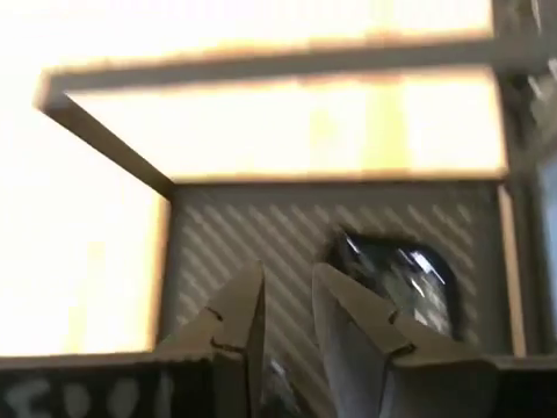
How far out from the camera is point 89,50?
33.8 centimetres

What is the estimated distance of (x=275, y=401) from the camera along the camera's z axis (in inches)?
9.54

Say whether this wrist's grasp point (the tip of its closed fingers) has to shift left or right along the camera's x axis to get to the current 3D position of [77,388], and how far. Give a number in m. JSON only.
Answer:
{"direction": "left", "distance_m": 0.023}

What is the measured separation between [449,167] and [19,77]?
0.39m

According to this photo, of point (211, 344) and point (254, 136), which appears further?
point (254, 136)

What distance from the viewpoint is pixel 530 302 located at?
24.6 centimetres

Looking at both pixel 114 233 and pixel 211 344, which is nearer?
pixel 211 344

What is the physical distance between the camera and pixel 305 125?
0.29 m

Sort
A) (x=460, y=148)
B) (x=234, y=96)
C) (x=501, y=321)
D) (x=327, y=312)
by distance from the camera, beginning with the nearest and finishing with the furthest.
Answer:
(x=327, y=312) < (x=501, y=321) < (x=460, y=148) < (x=234, y=96)

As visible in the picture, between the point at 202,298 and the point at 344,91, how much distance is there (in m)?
0.19

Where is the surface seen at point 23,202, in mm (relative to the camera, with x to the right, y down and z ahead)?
(-218, -5, 307)

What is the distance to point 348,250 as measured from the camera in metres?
0.27

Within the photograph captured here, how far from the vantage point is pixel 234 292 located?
8.4 centimetres

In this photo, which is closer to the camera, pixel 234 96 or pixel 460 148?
pixel 460 148

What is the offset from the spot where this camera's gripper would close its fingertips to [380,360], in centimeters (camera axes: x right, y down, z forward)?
(1.3, 0.5, -4.8)

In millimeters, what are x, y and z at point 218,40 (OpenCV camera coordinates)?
(-52, -146, 324)

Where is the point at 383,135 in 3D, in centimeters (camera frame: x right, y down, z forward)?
(7.8, -5.5, 28.5)

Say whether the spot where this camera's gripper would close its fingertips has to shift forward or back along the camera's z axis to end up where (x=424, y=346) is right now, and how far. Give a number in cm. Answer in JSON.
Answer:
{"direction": "back", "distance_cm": 4.8}

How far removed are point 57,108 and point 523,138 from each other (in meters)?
0.29

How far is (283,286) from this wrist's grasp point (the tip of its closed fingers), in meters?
0.16

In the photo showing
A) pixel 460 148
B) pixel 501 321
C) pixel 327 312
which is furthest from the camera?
pixel 460 148

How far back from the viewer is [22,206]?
306 mm

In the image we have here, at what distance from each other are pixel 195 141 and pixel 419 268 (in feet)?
0.63

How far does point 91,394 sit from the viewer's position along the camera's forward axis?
1.38 inches

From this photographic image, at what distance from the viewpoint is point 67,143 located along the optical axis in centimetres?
31.6

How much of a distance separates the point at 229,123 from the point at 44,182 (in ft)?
0.55

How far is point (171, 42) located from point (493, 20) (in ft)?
0.86
